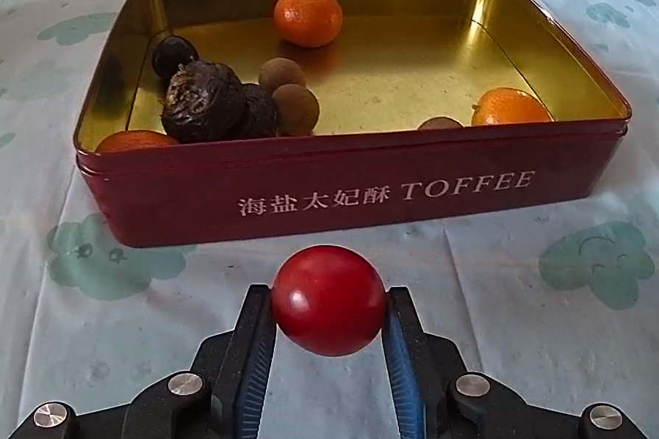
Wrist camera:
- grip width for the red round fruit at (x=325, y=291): 0.027 meters.
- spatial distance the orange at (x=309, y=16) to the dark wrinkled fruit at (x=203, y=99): 0.115 meters.
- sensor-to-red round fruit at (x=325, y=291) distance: 0.102 meters.
